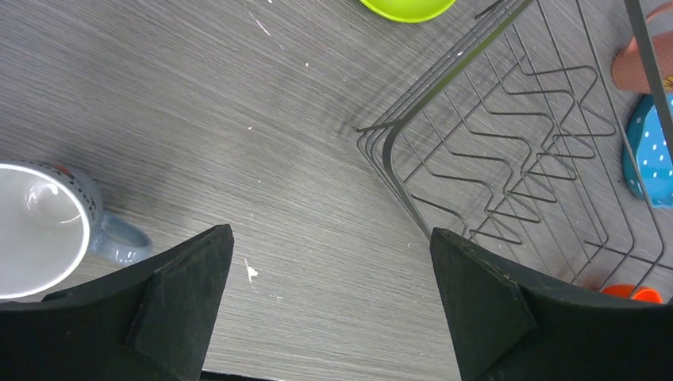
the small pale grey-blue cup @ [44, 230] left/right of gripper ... left
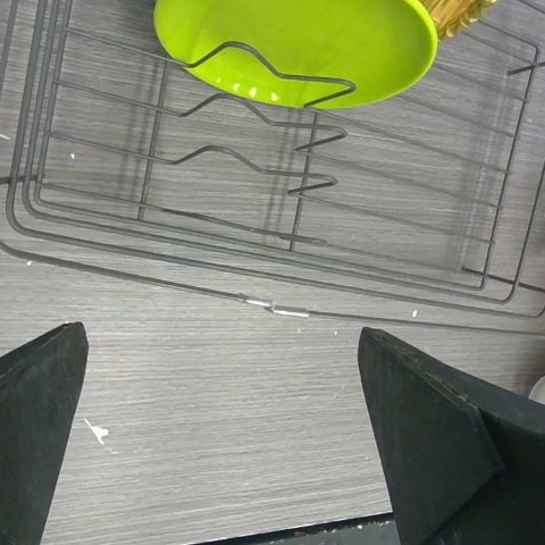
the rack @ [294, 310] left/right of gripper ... right
